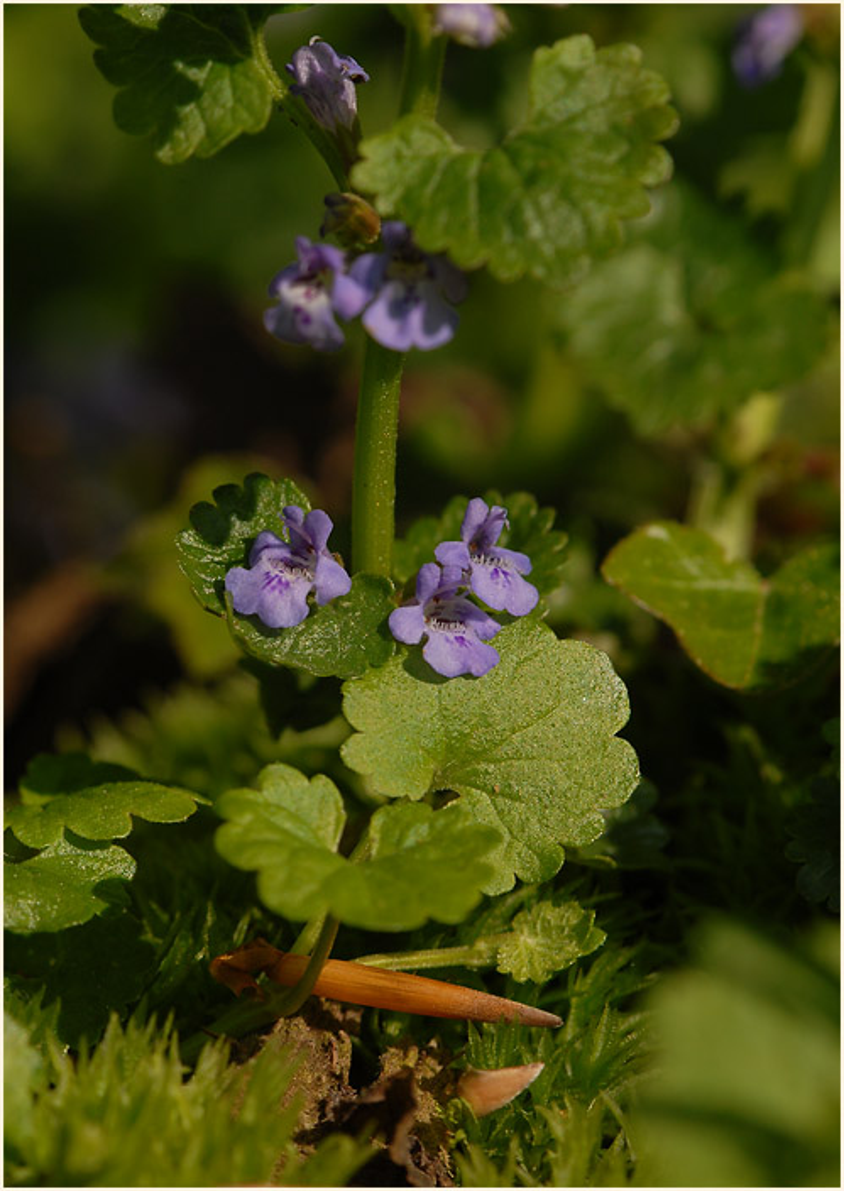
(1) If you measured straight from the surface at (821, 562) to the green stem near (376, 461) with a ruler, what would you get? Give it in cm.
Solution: 6.0
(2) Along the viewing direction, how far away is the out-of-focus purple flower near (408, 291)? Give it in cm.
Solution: 14.6
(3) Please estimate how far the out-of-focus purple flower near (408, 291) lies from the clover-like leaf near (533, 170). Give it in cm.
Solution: 1.4
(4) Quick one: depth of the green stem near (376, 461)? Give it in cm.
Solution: 16.0
